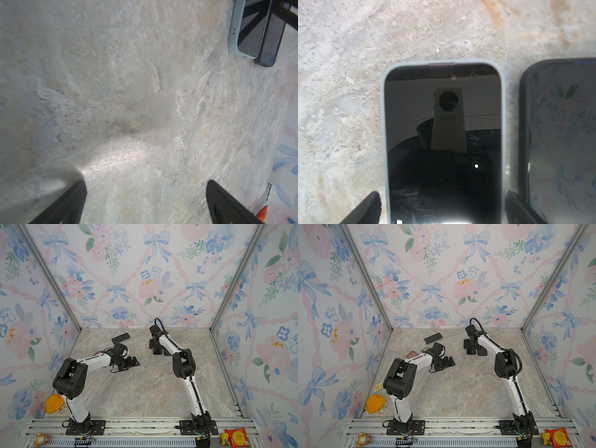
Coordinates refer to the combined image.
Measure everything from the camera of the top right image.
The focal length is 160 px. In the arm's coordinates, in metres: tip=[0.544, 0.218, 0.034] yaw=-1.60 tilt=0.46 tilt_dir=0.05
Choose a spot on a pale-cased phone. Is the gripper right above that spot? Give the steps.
Pale-cased phone: pixel (443, 129)
Spot straight below the gripper: (441, 198)
Error right in the picture ≈ 0.002 m
Error up in the picture ≈ 0.040 m
Picture right, in the arm's axes = (cos(yaw), sin(yaw)) = (cos(-1.60), sin(-1.60)) = (-0.029, -1.000)
Picture up, in the arm's axes = (-sin(yaw), cos(yaw)) = (1.000, -0.029)
Move = error right × picture right + error up × picture up = 0.002 × (-0.029, -1.000) + 0.040 × (1.000, -0.029) = (0.040, -0.003) m
Target = tip + move = (0.544, 0.218) + (0.040, -0.003) = (0.584, 0.215) m
Length of the move = √(0.040² + (-0.003)²) = 0.040 m
Lined up (within 0.02 m)? 0.040 ≥ 0.02, so no
